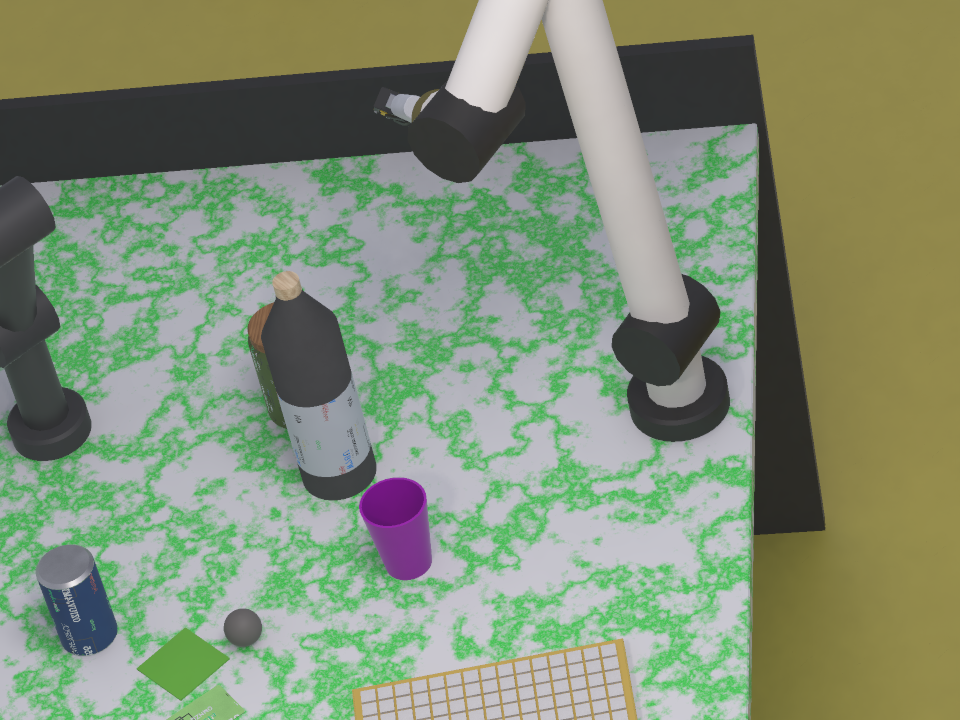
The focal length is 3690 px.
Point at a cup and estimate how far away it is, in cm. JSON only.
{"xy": [399, 526], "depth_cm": 406.2}
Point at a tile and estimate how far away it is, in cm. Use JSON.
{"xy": [183, 664], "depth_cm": 410.4}
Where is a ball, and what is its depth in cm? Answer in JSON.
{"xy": [242, 627], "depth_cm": 408.1}
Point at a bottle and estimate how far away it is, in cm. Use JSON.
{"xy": [317, 393], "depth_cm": 412.5}
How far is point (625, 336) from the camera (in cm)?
413.8
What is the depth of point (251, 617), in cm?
408.8
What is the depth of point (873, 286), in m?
5.435
